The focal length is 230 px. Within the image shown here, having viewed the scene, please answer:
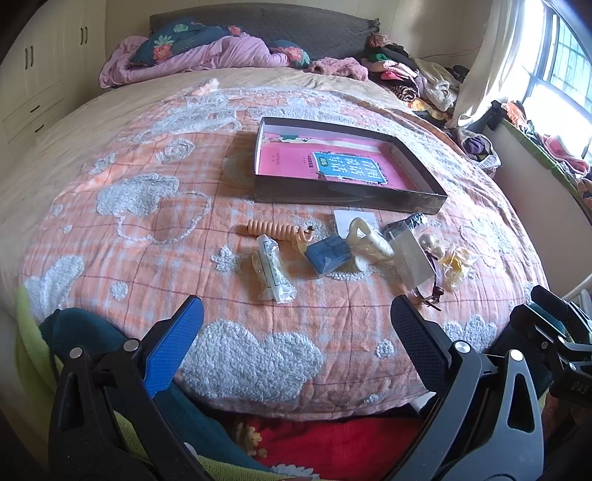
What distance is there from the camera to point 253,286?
0.219 metres

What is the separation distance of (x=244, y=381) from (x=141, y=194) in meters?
0.280

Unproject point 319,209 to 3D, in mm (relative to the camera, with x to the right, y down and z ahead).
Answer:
(32, -35, 297)

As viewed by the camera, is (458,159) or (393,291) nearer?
(393,291)

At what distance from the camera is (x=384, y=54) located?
1.299 meters

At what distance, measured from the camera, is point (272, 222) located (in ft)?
0.849

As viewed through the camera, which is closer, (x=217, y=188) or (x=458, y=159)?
(x=217, y=188)

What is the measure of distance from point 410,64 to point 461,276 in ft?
6.373

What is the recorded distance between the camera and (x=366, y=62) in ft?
4.967

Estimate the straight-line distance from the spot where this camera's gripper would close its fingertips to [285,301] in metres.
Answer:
0.083

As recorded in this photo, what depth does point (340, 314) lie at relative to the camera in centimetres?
21.2

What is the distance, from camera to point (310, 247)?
236 millimetres

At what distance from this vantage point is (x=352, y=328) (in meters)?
0.206

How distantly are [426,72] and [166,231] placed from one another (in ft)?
6.874

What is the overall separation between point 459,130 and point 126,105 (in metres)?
2.047

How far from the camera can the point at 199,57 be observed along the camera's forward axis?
1.027 meters

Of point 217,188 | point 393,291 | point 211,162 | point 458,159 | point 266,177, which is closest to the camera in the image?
point 393,291

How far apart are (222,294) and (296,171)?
21.8 cm

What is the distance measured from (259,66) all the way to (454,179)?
136.4cm

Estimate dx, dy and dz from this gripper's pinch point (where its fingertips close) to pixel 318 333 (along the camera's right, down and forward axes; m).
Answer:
(0.022, 0.057, 0.069)

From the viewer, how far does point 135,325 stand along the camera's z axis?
0.561 feet

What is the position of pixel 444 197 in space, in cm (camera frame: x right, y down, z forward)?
(23.7, -6.2, 30.3)

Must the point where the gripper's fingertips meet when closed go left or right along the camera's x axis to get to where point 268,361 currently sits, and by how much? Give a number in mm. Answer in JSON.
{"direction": "left", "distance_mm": 24}

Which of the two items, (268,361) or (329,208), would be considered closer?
(268,361)

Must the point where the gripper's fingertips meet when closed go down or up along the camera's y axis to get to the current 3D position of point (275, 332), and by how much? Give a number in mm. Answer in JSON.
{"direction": "down", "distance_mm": 54}

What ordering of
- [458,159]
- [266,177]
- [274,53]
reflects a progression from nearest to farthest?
1. [266,177]
2. [458,159]
3. [274,53]

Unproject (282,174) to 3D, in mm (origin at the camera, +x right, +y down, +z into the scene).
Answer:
(-19, -94, 336)
